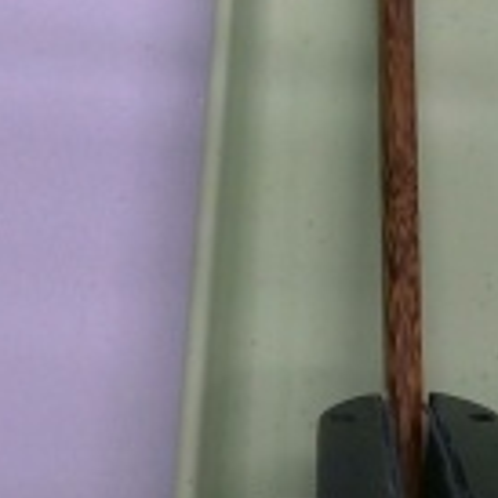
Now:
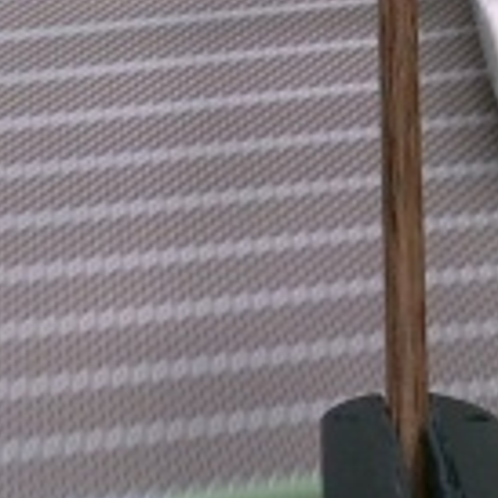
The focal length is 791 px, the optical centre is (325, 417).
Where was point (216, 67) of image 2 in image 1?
out of view
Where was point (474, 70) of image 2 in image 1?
out of view
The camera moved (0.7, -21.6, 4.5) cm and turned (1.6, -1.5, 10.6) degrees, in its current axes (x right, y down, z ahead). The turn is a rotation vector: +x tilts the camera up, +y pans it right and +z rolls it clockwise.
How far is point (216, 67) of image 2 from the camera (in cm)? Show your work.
Match in image 1: out of view, so can't triangulate
Estimated depth ≈ 18.1 cm
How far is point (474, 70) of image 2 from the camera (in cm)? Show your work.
Match in image 1: out of view, so can't triangulate
Estimated depth ≈ 18.2 cm
